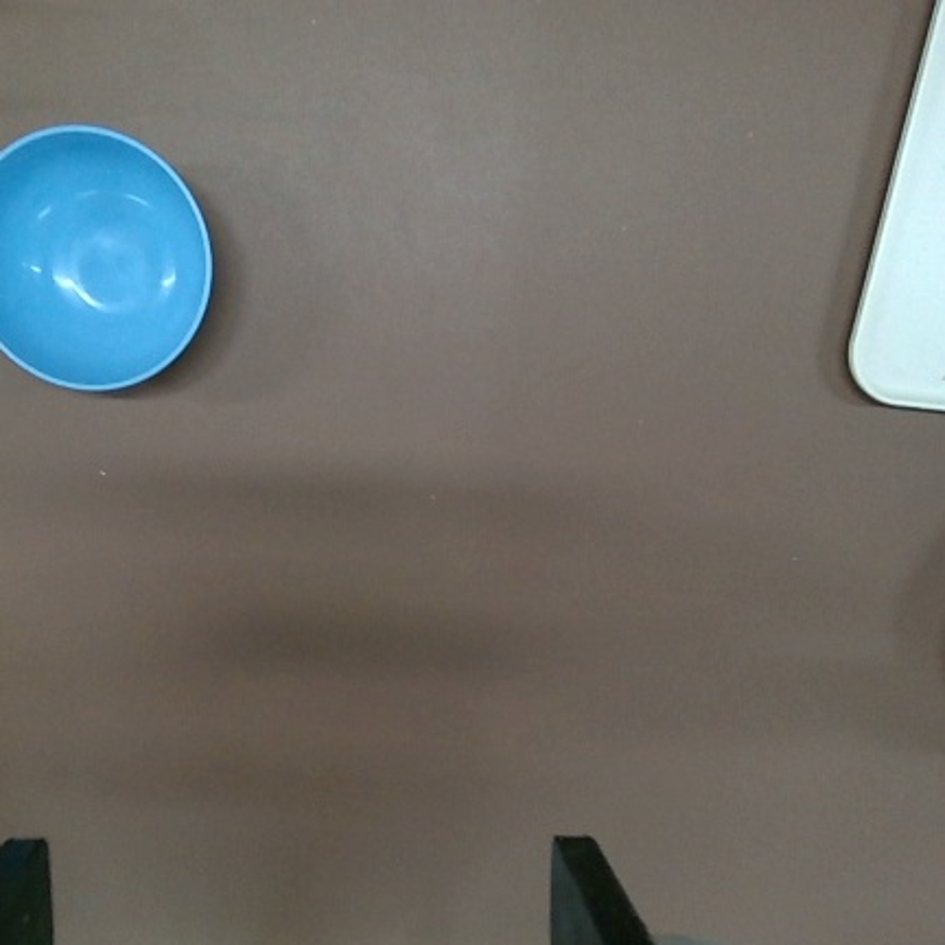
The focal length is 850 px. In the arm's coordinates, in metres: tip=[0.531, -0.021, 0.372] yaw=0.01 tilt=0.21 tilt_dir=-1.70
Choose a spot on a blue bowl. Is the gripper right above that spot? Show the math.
Blue bowl: at (84, 239)
Going straight down, the gripper lands at: (356, 460)
Offset right in the image ≈ -0.151 m
Offset up in the image ≈ 0.132 m
Image right, in the arm's axes = (cos(yaw), sin(yaw)) = (cos(0.01), sin(0.01)) = (1.000, 0.010)
Image up, in the arm's axes = (-sin(yaw), cos(yaw)) = (-0.010, 1.000)
Move = offset right × image right + offset up × image up = -0.151 × (1.000, 0.010) + 0.132 × (-0.010, 1.000) = (-0.152, 0.130) m
Goal = tip + move = (0.531, -0.021) + (-0.152, 0.130) = (0.379, 0.109) m
Distance to move = √((-0.152)² + 0.130²) = 0.200 m
Lined up (within 0.02 m)? 0.200 ≥ 0.02, so no
